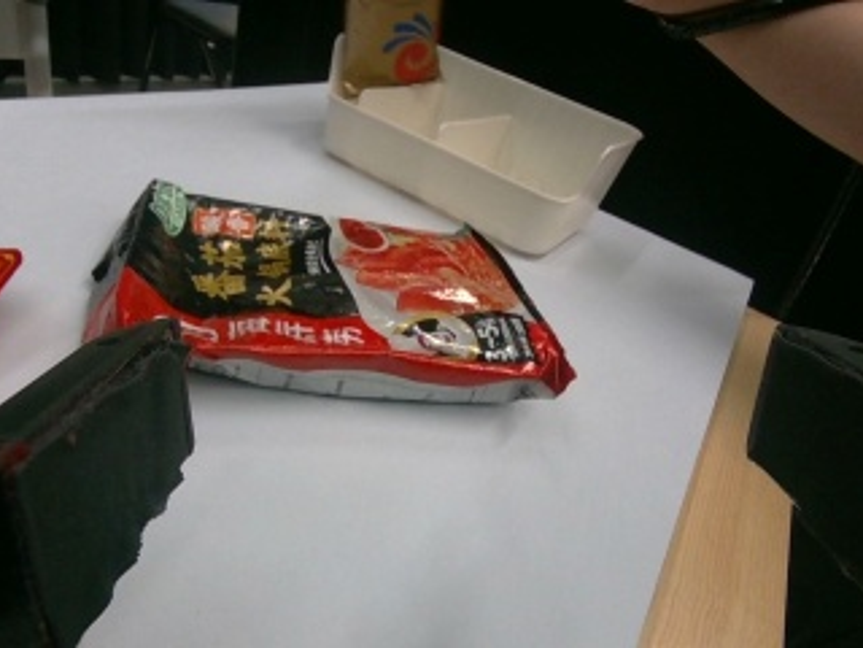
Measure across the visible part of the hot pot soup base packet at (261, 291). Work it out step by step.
Physical span: about 21.4 cm
Endpoints: (97, 265), (556, 338)
Span in pixels = sqrt((556 - 97)^2 + (338 - 265)^2) = 465 px
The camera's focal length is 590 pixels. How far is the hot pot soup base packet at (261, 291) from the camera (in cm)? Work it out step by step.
Depth = focal length * physical span / span in pixels = 590 * 21.4 / 465 = 27.2 cm
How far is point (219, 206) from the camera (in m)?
0.320
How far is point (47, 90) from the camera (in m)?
1.611
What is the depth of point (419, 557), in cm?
20.4
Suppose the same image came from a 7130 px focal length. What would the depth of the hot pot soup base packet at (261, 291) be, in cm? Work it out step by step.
Depth = focal length * physical span / span in pixels = 7130 * 21.4 / 465 = 328.1 cm
